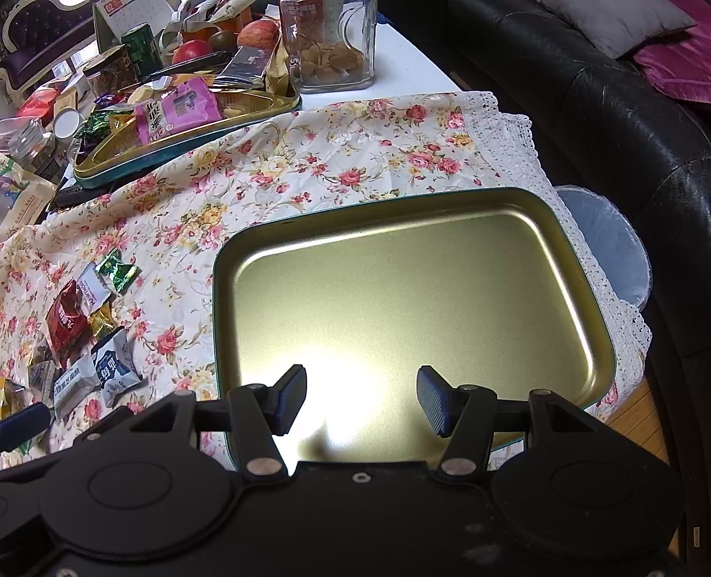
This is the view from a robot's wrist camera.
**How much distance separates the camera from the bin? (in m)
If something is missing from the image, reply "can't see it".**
0.395 meters

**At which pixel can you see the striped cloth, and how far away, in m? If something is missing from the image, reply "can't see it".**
can't see it

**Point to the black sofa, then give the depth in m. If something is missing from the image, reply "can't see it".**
(622,111), 0.383 meters

